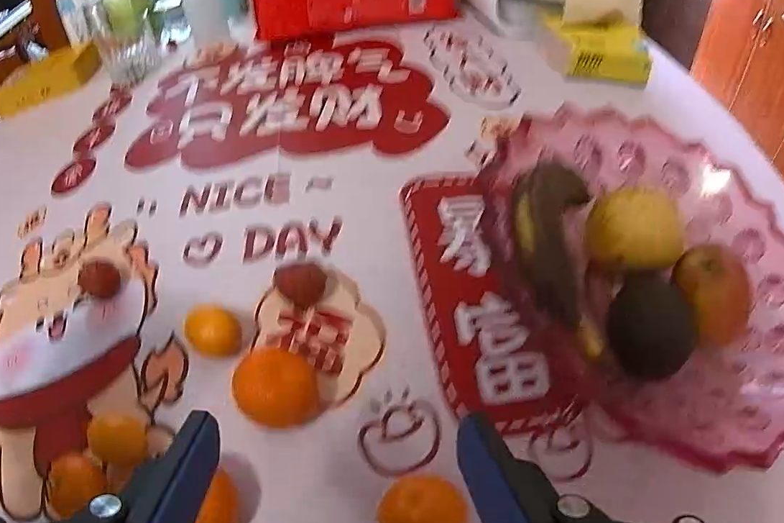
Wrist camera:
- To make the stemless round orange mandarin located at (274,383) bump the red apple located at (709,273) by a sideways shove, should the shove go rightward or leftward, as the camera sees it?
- rightward
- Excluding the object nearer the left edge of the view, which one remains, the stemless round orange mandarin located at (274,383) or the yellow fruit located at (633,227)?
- the yellow fruit
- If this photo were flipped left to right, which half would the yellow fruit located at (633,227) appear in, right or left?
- left
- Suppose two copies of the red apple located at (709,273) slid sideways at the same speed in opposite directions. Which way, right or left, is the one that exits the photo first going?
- right
